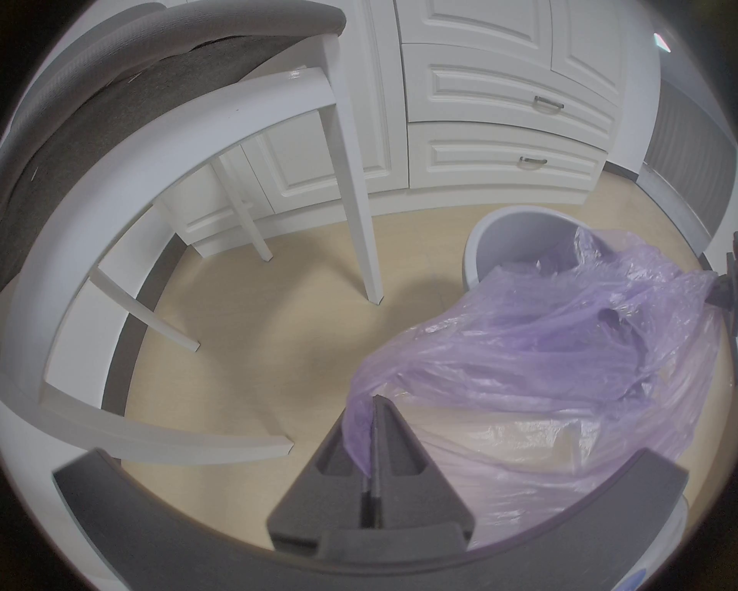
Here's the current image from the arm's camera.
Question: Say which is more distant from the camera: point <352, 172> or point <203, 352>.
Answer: point <203, 352>

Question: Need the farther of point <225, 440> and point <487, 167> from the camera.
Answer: point <487, 167>

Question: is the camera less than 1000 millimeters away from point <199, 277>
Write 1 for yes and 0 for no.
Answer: 1

